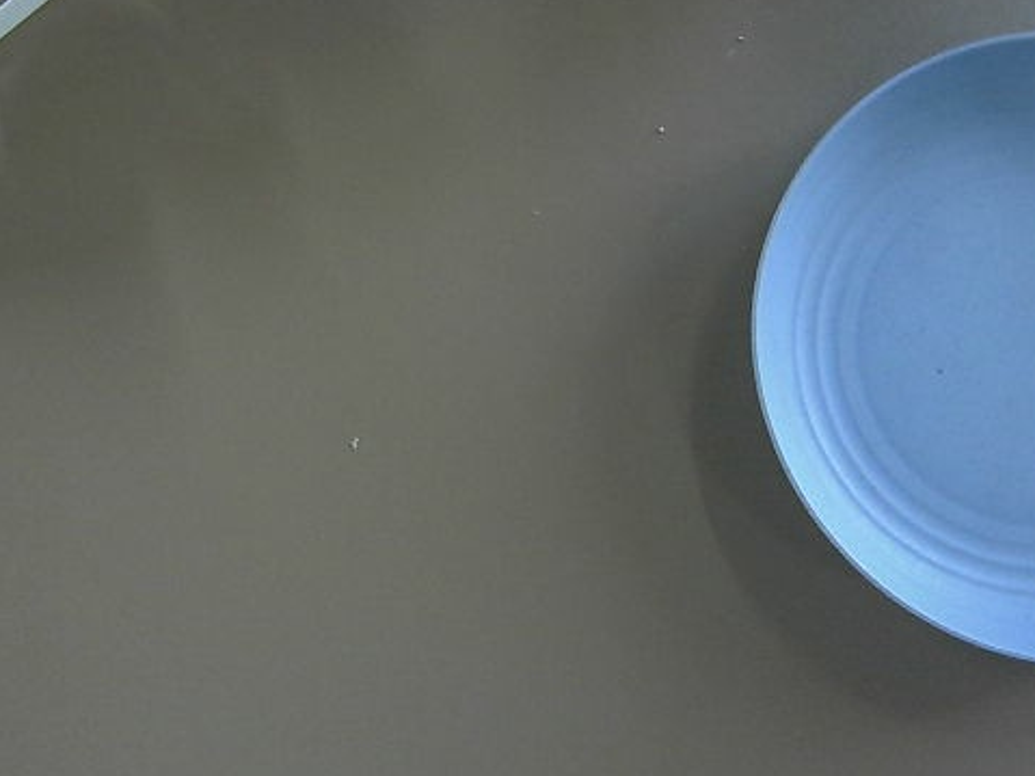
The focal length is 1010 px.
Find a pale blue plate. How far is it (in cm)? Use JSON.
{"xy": [999, 355], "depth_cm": 37.8}
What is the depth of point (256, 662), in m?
0.378
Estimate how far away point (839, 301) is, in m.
0.381
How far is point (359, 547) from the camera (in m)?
0.381
